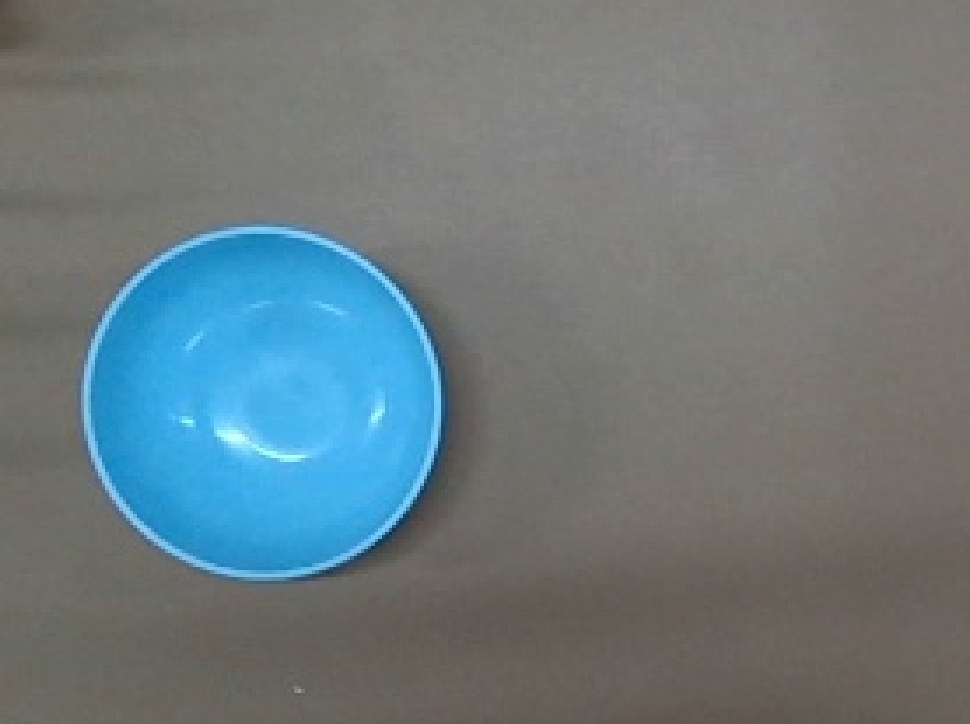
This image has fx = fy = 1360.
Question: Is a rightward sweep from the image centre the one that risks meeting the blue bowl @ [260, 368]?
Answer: no

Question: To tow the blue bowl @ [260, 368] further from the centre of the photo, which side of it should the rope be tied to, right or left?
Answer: left

